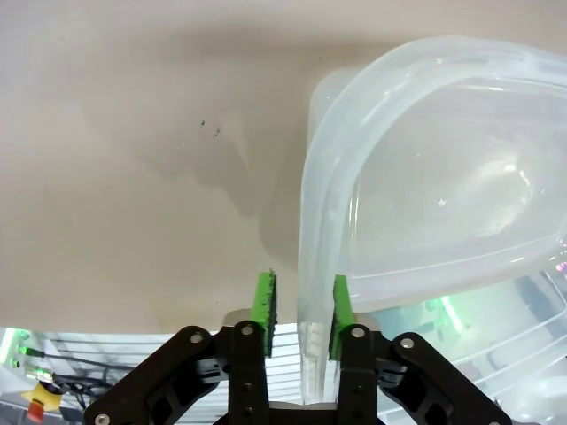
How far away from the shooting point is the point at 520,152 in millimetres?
176

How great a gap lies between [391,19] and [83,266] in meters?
0.233

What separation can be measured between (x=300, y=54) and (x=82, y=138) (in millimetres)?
118

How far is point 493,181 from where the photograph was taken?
187mm

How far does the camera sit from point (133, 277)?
0.637ft

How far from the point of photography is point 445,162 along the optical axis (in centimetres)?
17.6

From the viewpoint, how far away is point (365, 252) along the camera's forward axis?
0.207 metres

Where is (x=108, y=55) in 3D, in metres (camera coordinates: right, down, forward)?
(-0.082, -0.076, 0.122)

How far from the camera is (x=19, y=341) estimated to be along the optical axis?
0.366m

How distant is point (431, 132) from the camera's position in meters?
0.164

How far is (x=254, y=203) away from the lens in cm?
17.6

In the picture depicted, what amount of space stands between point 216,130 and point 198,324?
146 mm

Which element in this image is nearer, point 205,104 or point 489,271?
point 205,104

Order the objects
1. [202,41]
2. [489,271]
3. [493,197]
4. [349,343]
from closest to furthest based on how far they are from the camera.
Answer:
1. [349,343]
2. [202,41]
3. [493,197]
4. [489,271]

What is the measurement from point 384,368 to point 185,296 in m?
0.148

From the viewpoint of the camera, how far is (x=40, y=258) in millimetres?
176

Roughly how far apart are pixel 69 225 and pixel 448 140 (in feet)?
0.764

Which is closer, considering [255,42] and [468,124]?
[255,42]

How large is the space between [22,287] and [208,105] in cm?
20.3

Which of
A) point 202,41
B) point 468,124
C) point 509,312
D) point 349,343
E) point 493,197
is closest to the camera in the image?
point 349,343

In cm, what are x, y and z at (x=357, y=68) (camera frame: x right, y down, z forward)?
(3.6, -7.2, 14.2)

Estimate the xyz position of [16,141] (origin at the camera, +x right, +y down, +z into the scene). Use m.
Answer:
(-0.151, -0.043, 0.132)

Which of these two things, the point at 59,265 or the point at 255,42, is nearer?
the point at 255,42
